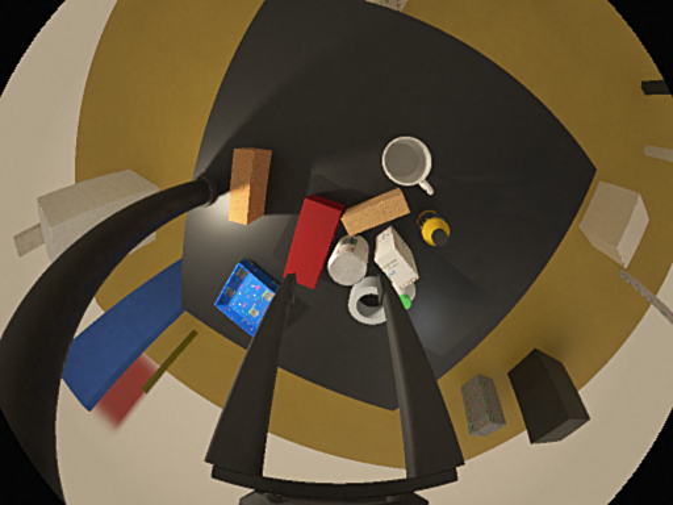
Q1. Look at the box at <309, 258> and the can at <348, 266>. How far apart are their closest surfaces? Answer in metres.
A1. Approximately 0.014 meters.

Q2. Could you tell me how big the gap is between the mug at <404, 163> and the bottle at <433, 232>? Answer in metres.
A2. Approximately 0.046 meters.

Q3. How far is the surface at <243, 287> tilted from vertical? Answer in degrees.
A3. Approximately 90°.

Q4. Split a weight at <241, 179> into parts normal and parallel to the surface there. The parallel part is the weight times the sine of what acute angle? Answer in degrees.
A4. Approximately 0°.

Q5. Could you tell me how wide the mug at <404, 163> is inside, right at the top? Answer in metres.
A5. Approximately 0.075 meters.

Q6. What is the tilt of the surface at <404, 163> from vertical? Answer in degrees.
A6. Approximately 90°.

